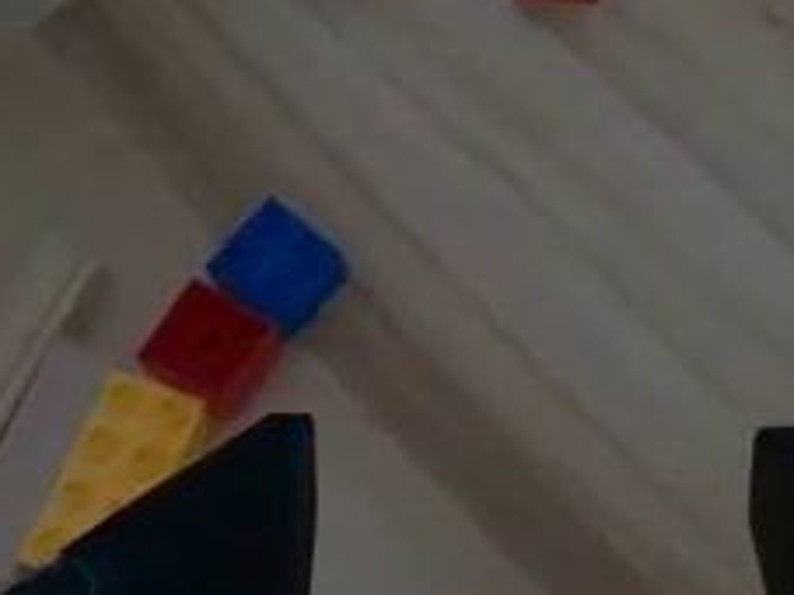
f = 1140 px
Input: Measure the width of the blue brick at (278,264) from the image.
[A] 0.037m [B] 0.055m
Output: [A] 0.037m
